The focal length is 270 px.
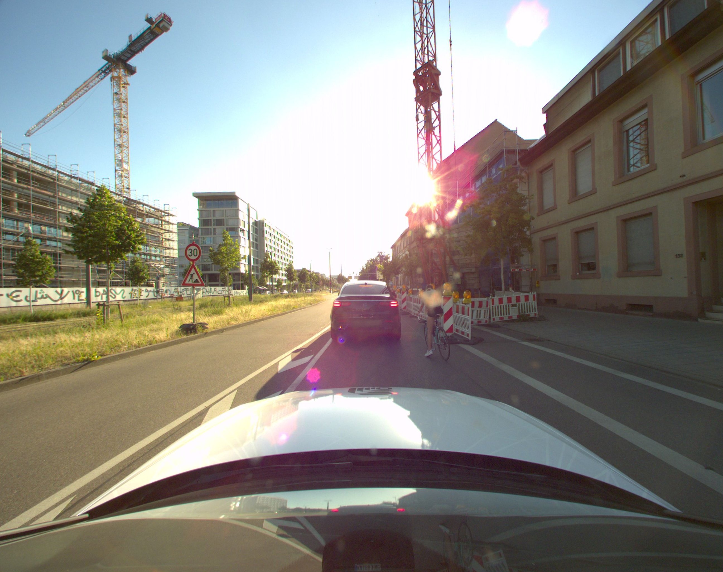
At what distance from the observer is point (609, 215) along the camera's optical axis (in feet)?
35.5

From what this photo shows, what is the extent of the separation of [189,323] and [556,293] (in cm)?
1708

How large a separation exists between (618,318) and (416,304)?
739cm

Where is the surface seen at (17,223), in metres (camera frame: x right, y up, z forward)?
(-46.99, 8.02, 36.38)

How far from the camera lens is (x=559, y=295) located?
13.6 m

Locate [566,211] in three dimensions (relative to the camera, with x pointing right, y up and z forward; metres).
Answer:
(9.65, 3.50, 13.08)

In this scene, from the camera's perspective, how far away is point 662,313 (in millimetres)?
9081

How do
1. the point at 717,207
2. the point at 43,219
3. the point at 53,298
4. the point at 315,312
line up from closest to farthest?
1. the point at 717,207
2. the point at 315,312
3. the point at 53,298
4. the point at 43,219

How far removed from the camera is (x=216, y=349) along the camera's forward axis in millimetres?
6691

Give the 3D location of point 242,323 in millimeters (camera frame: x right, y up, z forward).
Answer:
(-4870, -1514, 10639)

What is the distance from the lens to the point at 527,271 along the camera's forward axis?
16.2 meters

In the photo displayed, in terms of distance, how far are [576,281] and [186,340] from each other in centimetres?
1588

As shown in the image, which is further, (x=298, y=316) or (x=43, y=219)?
(x=43, y=219)

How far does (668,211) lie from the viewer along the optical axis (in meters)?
8.79

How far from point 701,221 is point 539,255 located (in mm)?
6847

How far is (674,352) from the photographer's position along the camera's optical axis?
5483 mm

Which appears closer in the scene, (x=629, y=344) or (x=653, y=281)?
(x=629, y=344)

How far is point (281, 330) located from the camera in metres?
9.50

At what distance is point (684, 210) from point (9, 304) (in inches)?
2129

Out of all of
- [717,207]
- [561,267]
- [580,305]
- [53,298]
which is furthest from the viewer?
[53,298]

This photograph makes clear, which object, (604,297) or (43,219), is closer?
(604,297)

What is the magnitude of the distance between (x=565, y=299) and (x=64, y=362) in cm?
1763

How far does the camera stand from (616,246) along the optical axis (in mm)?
10615
